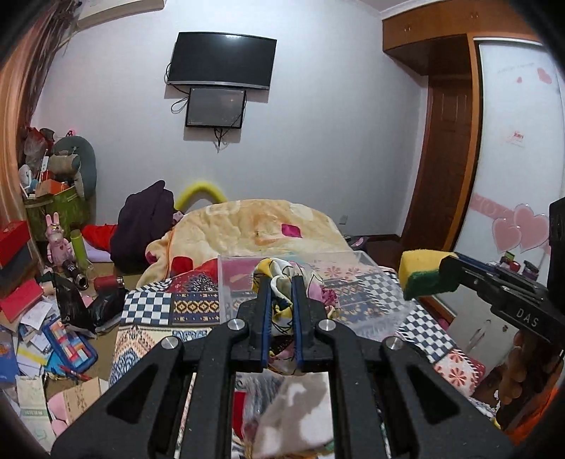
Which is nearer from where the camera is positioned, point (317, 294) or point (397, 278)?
point (317, 294)

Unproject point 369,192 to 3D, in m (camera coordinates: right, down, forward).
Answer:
(0.870, -0.354, 2.033)

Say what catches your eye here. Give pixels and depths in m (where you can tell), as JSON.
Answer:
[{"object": "bed", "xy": [148, 304], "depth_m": 0.288}, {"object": "floral cloth", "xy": [279, 282], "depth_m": 0.116}, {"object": "clear plastic bin", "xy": [357, 282]}]

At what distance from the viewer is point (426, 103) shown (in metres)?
1.76

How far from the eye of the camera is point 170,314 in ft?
0.93

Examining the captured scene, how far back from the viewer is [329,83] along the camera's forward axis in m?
1.47

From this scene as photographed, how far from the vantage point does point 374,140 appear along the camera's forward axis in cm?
181.4

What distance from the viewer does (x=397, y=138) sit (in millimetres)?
1881

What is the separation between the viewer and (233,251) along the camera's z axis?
2.429ft

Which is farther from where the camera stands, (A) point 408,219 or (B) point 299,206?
(A) point 408,219

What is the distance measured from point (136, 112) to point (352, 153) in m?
1.81

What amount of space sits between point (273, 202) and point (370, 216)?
1541 millimetres

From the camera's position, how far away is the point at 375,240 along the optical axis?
7.604 ft

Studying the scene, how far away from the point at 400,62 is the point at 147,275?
2701mm

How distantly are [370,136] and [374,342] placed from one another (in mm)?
2084

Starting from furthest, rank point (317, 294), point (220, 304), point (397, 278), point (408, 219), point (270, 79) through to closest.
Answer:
point (408, 219) → point (270, 79) → point (397, 278) → point (220, 304) → point (317, 294)

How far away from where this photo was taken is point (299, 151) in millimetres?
1651

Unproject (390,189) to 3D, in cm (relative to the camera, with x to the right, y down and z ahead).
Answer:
(115.5, -41.1, 211.0)
